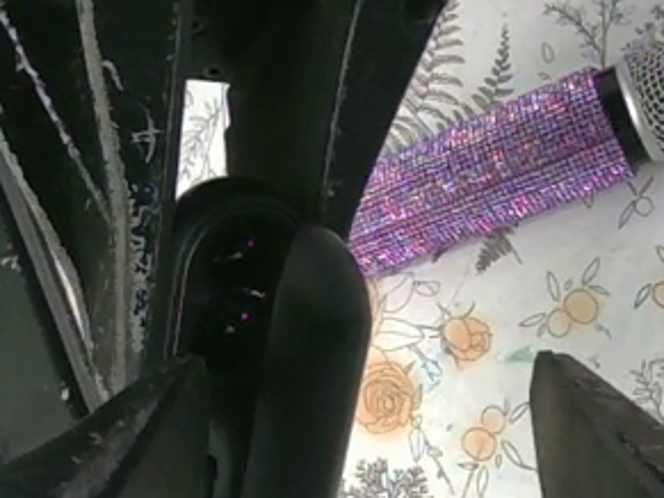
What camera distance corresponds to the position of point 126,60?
0.505 feet

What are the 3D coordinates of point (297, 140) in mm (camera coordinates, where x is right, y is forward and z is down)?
(-6, 183, -20)

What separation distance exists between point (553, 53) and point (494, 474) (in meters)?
0.16

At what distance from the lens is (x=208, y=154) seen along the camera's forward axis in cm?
43.8

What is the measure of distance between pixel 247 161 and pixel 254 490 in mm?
69

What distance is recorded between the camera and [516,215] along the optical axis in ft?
1.12

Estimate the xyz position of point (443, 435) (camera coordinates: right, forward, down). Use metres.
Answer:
(0.041, 0.360, 0.068)

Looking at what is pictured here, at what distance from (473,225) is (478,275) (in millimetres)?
30

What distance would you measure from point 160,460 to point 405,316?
26.8 cm

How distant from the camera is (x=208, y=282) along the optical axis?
0.541ft

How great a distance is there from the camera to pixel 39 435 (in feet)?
1.48

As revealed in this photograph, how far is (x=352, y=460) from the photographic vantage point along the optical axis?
375 mm

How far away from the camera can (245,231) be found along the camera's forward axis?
166 millimetres

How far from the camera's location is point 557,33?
37.6 centimetres

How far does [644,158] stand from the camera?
322mm

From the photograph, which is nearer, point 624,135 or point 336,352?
point 336,352

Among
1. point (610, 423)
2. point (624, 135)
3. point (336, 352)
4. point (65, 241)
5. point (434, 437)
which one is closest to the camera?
point (610, 423)

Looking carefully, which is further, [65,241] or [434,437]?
[434,437]

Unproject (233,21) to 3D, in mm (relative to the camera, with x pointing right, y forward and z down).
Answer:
(-20, 201, -46)

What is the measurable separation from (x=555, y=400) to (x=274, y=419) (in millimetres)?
53

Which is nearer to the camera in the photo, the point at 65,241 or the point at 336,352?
the point at 336,352

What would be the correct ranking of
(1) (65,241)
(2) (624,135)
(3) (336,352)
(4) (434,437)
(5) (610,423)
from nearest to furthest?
(5) (610,423), (3) (336,352), (1) (65,241), (2) (624,135), (4) (434,437)

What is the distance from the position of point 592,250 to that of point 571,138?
0.05 metres
